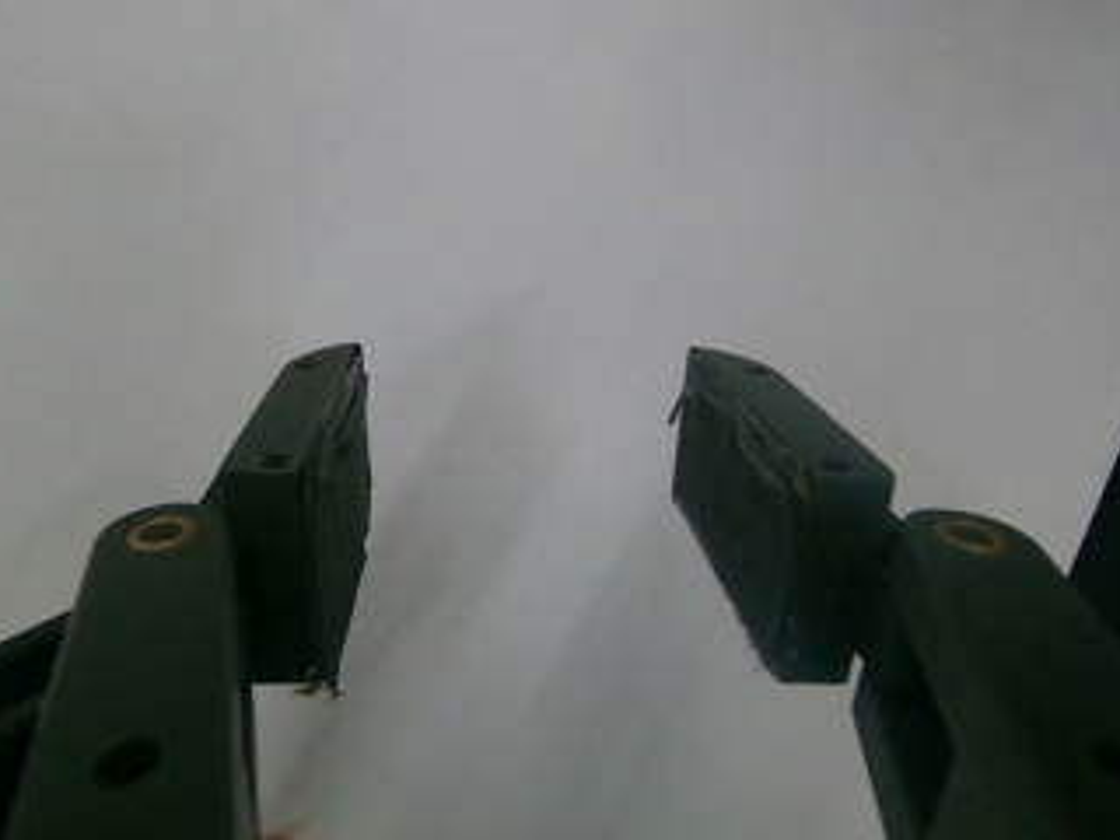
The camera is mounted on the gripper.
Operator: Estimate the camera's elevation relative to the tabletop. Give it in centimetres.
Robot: 14.6 centimetres
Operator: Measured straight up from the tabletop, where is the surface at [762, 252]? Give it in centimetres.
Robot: 0.0 centimetres
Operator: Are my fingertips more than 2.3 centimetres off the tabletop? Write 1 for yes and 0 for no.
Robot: 1
